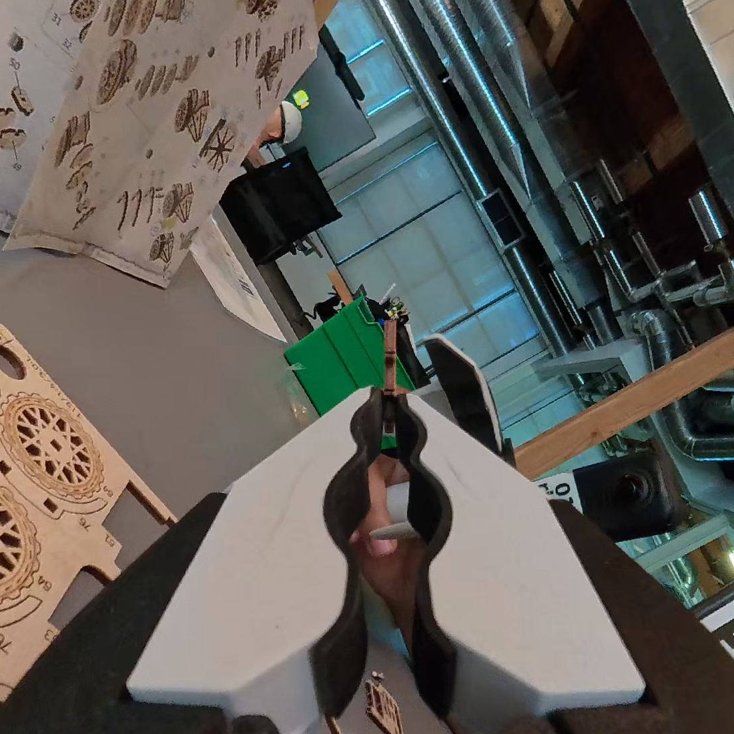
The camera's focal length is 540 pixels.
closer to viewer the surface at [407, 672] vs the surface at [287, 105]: The surface at [407, 672]
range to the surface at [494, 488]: 9.4 centimetres
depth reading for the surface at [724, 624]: 81.8 centimetres
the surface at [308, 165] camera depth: 329.5 centimetres
